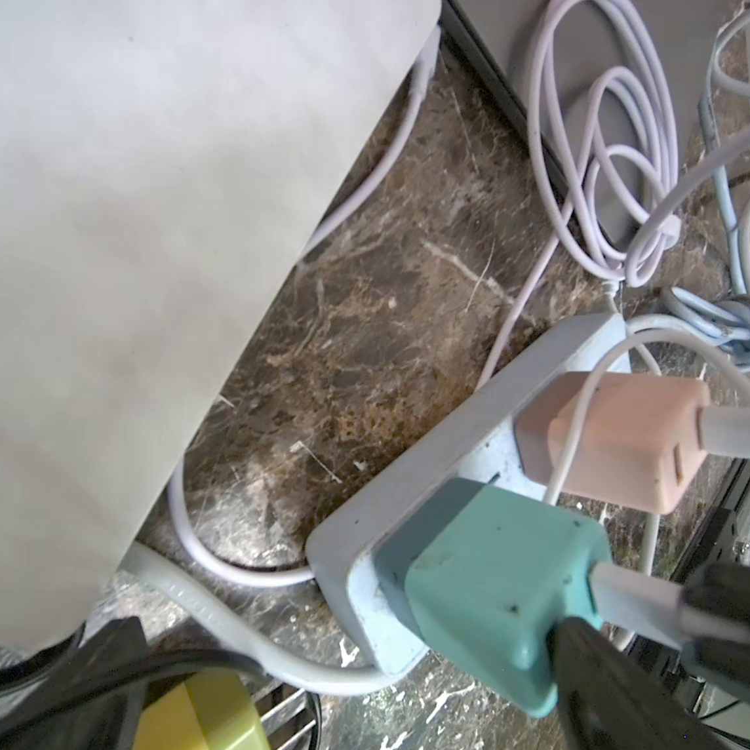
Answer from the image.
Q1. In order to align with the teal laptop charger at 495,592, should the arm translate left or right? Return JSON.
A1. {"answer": "right"}

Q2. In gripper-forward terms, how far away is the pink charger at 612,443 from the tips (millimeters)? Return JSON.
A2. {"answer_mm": 51}

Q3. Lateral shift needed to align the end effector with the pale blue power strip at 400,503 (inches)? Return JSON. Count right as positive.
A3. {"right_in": 0.7}

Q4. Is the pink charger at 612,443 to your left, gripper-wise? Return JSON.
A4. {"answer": false}

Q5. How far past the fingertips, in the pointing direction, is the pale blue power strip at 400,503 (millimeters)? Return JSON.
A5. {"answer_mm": 43}

